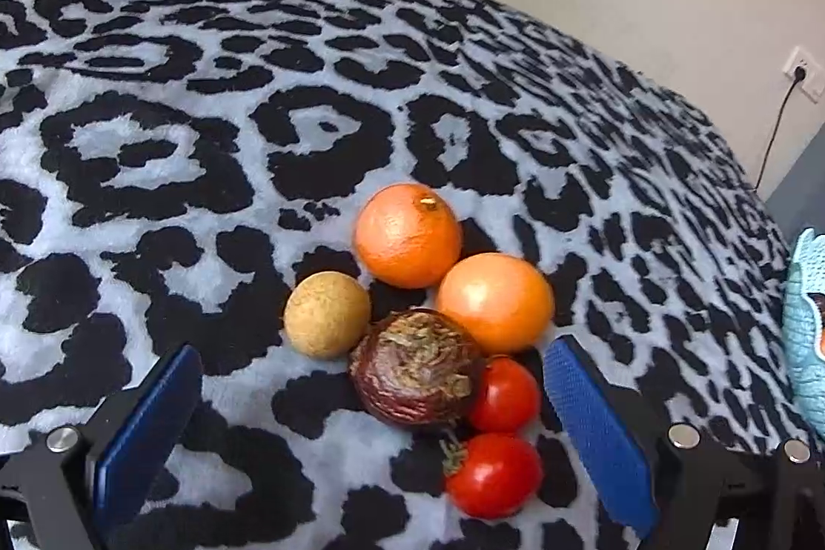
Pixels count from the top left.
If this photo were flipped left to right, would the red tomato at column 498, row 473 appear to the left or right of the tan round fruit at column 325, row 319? left
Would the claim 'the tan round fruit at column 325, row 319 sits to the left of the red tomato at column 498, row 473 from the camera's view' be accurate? yes
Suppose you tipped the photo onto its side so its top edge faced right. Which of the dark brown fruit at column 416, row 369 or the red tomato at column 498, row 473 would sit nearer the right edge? the dark brown fruit
